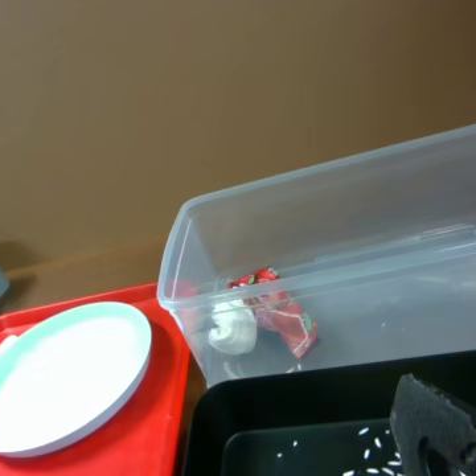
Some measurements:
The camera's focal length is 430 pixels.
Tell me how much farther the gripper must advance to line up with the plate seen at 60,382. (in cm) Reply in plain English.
In the pointing direction, the distance still to close between the jaws and the plate seen at 60,382 is 23.9 centimetres.

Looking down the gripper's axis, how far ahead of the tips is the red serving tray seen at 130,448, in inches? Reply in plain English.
In the gripper's forward direction, the gap from the tips to the red serving tray seen at 130,448 measures 5.9 inches.

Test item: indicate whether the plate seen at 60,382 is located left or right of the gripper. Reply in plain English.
Relative to the end effector, the plate seen at 60,382 falls on the left.

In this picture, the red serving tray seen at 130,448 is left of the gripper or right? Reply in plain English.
Measured against the claw, the red serving tray seen at 130,448 lies left.

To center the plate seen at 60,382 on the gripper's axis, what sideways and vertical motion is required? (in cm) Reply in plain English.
In gripper coordinates, pointing the fingers straight at the plate seen at 60,382 calls for a shift of 12.1 centimetres left and 22.3 centimetres down.

